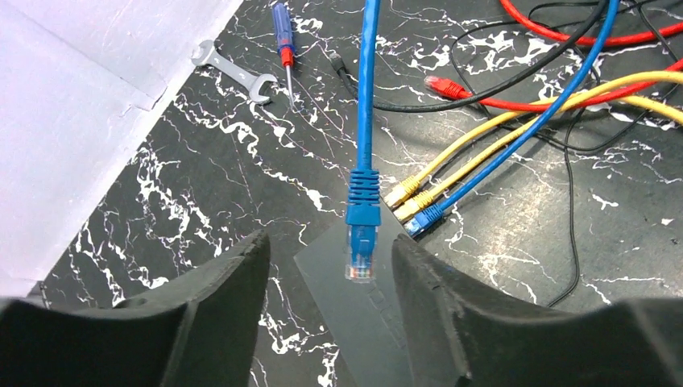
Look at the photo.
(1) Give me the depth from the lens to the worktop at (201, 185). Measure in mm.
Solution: 460 millimeters
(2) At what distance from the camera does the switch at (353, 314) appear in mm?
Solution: 279 millimeters
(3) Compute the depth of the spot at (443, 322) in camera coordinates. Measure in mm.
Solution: 76 millimeters
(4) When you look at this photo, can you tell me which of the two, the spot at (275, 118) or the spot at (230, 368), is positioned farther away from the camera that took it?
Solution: The spot at (275, 118)
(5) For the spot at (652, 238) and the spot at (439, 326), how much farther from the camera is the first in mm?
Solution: 149 millimeters
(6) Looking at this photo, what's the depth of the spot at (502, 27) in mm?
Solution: 330 millimeters
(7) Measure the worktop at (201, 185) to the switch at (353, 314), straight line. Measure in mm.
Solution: 285 millimeters
